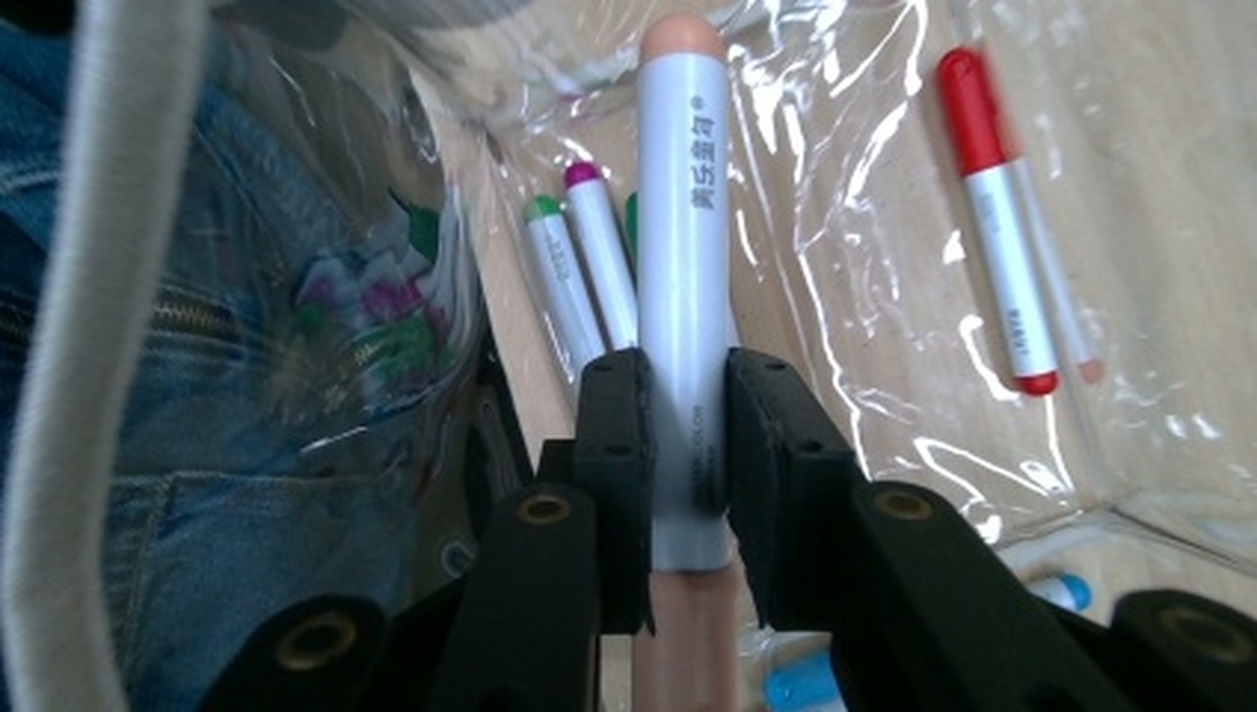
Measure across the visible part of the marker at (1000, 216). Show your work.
True size ≈ 13.4 cm
Edges: (957, 52), (1047, 393)
Apparent size = √((1047 − 957)² + (393 − 52)²) = 353 px
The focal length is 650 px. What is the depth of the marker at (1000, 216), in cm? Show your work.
Distance = focal length × true size / apparent size = 650 × 13.4 / 353 = 24.7 cm
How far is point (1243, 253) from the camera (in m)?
0.25
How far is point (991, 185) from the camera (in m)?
0.24
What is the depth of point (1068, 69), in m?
0.25
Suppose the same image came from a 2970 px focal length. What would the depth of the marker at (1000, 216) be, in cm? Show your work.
Distance = focal length × true size / apparent size = 2970 × 13.4 / 353 = 112.7 cm
